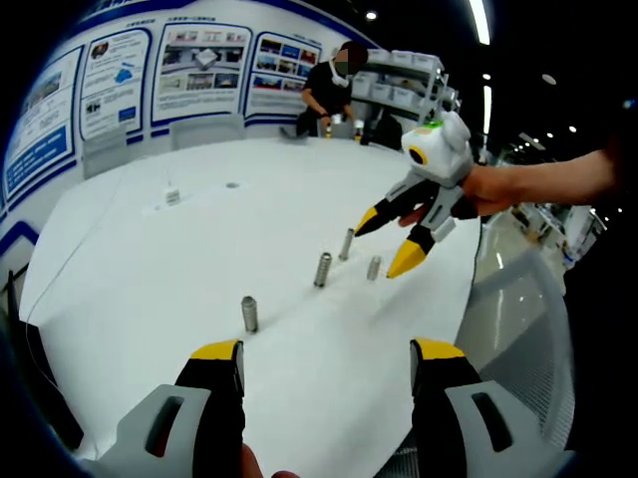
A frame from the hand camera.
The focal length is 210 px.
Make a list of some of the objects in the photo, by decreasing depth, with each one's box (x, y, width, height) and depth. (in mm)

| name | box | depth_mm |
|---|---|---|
| white storage bin | [352, 76, 21, 22] | 2210 |
| white storage bin | [371, 84, 22, 18] | 2149 |
| white storage bin | [393, 87, 26, 21] | 1986 |
| white chair | [169, 115, 76, 35] | 788 |
| silver metal bolt | [339, 228, 15, 33] | 357 |
| silver metal bolt | [367, 256, 15, 25] | 339 |
| silver metal bolt | [314, 253, 18, 35] | 271 |
| silver metal bolt | [241, 296, 17, 38] | 191 |

